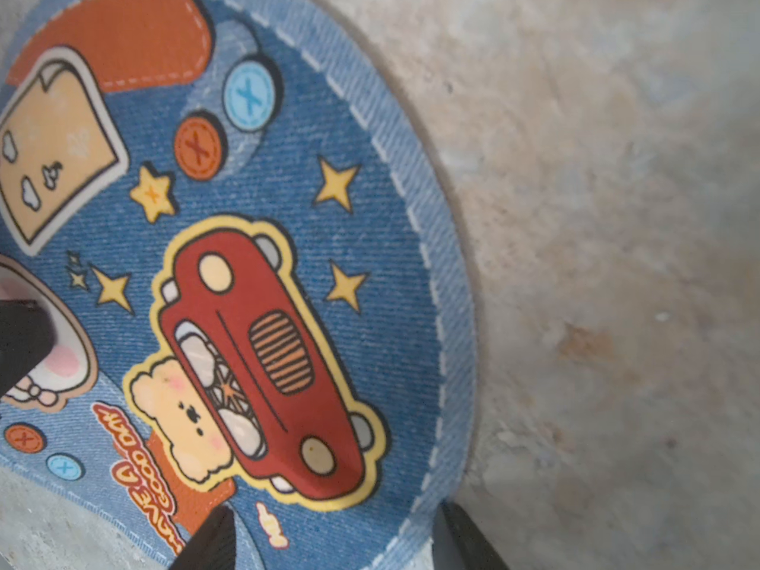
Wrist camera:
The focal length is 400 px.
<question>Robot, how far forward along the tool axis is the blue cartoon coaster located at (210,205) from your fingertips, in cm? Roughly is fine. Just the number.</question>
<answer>3</answer>
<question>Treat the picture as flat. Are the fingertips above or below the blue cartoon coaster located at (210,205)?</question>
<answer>Below.</answer>
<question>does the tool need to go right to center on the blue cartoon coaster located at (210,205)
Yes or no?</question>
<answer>No.</answer>
